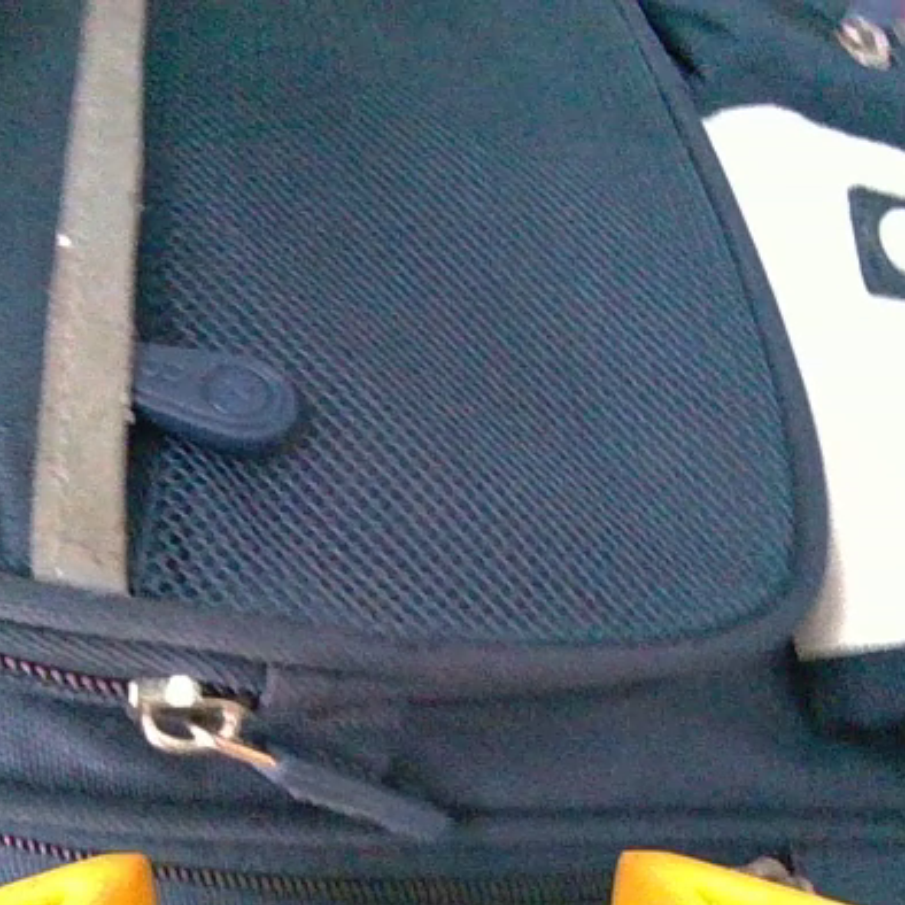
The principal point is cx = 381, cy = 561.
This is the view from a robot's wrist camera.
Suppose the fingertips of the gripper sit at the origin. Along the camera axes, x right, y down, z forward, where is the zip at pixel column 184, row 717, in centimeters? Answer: (-2.4, -1.7, 1.3)
